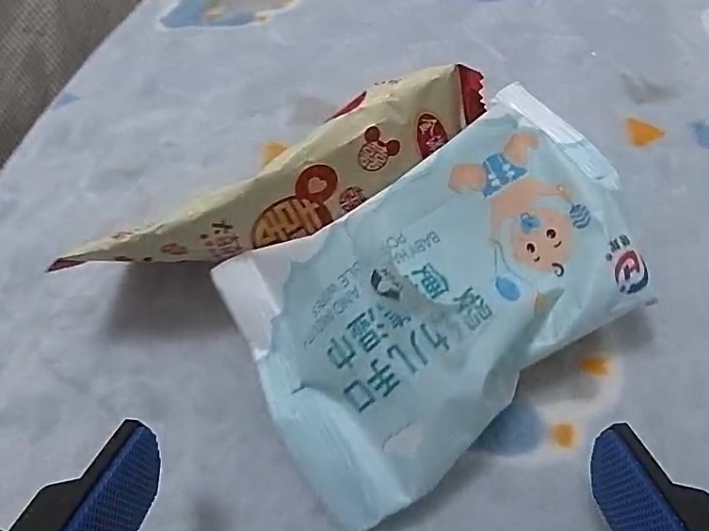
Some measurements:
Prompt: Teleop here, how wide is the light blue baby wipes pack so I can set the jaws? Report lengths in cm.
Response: 5.3 cm.

